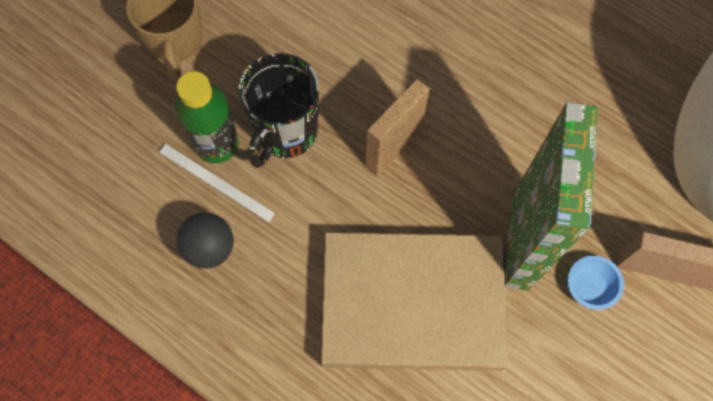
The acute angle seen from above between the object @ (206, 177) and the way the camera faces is 58°.
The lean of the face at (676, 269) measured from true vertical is 0°.
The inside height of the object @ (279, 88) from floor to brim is 8 centimetres.
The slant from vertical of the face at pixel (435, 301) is 90°.
